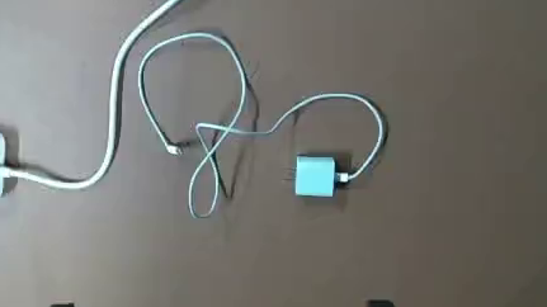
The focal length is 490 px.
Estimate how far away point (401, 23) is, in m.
0.53
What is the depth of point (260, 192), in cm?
58.4
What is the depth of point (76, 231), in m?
0.61
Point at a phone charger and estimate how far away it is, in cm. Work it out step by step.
Position in the image: (315, 178)
Endpoints: (295, 176), (336, 176)
Apparent size = 336 − 295 = 41 px
Real size ≈ 4.7 cm
Distance from the camera = focal length × real size / apparent size = 490 × 4.7 / 41 = 56.2 cm
